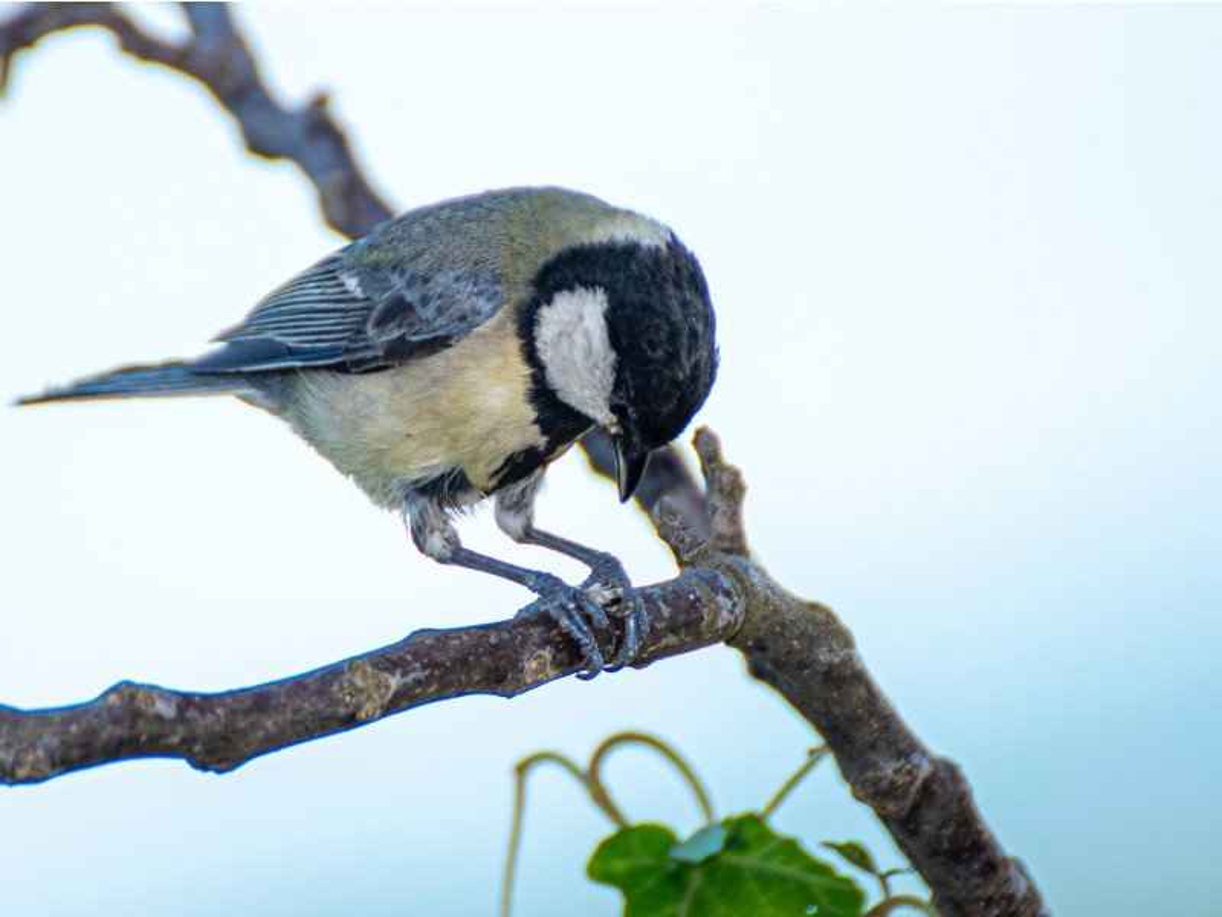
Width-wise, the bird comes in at 65 mm.
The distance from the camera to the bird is 331 mm.
